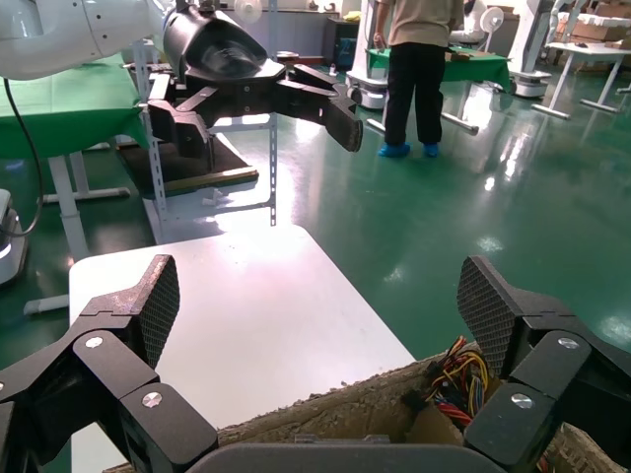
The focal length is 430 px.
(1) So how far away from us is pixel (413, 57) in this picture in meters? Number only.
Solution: 2.82
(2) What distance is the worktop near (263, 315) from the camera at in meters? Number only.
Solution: 0.83
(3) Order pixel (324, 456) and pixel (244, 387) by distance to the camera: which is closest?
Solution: pixel (324, 456)
